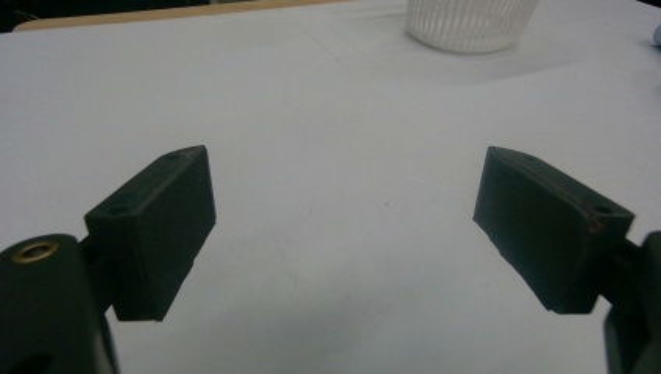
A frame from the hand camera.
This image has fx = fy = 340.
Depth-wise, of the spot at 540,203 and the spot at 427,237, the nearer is the spot at 540,203.
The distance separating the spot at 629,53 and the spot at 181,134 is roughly 46cm.
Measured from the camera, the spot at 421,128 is 24cm away.
